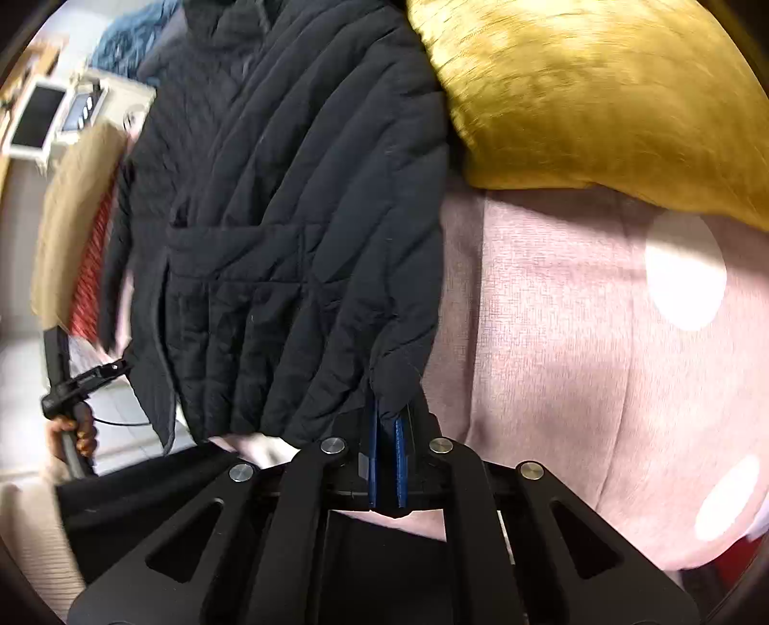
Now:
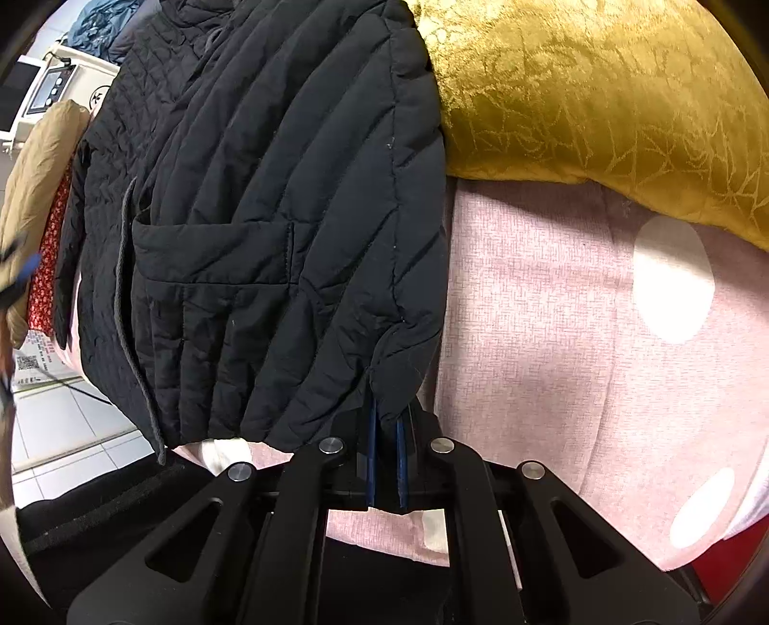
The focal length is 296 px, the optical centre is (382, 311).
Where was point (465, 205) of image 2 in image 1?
[494, 212]
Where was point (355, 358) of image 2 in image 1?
moved
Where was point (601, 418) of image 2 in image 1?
[624, 402]
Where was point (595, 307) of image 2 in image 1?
[613, 298]
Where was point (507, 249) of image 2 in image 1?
[532, 250]
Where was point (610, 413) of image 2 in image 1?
[632, 397]
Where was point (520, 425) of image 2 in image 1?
[549, 409]
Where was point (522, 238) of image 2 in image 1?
[544, 239]
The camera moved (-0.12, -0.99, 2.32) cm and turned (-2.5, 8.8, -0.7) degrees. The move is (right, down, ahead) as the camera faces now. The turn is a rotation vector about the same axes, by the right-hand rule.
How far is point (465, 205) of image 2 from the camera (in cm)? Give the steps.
Same point in image 1: (494, 212)
Lens distortion: too large to triangulate
Depth ~ 14.3 cm
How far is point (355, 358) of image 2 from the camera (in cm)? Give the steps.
Same point in image 1: it moved, so can't triangulate
Depth ~ 11.7 cm
